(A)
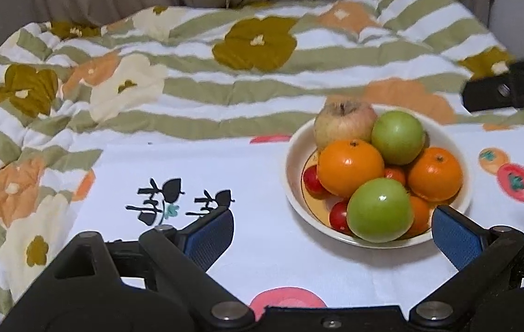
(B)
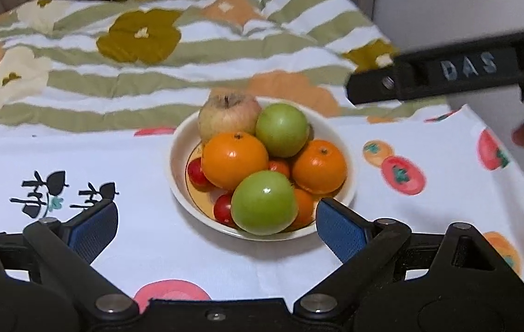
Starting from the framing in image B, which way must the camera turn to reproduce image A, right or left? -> left
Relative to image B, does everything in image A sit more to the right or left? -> right
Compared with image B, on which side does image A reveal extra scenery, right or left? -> left
